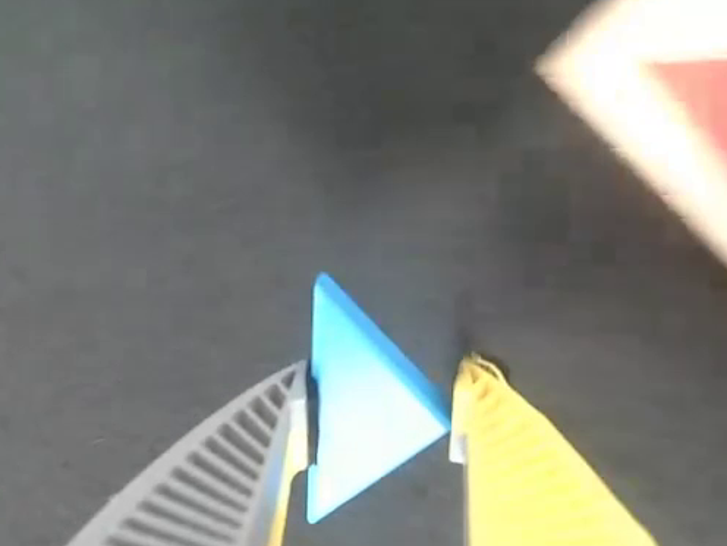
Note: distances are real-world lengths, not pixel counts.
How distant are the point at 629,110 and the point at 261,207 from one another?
9.0 centimetres

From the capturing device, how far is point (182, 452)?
10.0cm

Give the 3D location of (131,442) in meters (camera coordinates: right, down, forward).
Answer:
(-0.071, 0.052, 0.205)

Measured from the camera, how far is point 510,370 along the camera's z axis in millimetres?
185

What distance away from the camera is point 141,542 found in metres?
0.083

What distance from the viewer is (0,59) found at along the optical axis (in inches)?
6.13

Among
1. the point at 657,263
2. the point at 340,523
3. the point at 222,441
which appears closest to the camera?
the point at 222,441

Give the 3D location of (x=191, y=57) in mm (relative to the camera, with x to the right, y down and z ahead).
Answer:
(-40, -49, 154)

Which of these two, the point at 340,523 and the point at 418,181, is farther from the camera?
the point at 340,523

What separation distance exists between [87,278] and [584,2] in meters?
0.142

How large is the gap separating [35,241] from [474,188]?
115 millimetres

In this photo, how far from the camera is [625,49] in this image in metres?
0.148

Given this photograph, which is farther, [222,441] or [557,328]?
[557,328]

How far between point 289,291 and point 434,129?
5.7 centimetres

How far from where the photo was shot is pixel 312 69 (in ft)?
0.507

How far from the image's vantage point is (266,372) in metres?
0.190

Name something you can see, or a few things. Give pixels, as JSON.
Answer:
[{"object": "light blue triangle", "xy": [359, 405]}]

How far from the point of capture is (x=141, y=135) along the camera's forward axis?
16.2 cm
